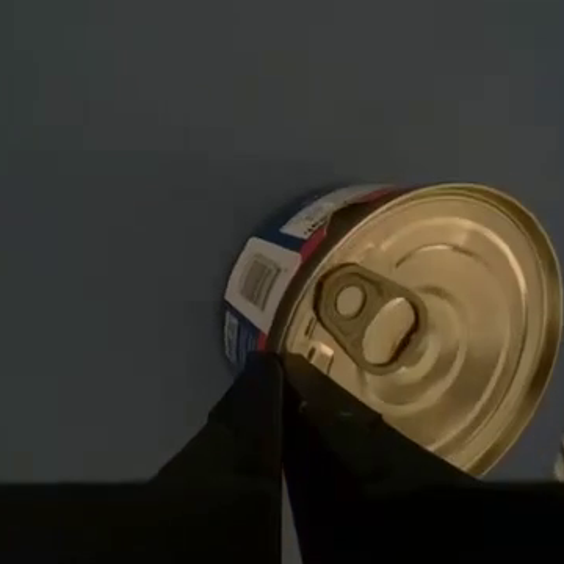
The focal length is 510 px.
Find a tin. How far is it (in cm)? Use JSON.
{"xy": [395, 281], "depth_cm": 12.5}
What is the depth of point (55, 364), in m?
0.136
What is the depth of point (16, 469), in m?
0.140
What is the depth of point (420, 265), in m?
0.127
